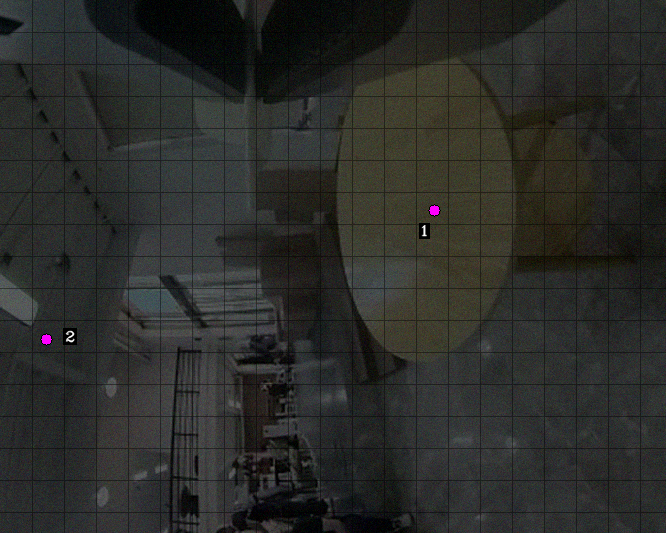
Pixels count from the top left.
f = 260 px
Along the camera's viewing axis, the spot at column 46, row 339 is 4 ft out.
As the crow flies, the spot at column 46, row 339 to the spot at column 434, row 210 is 8 ft.
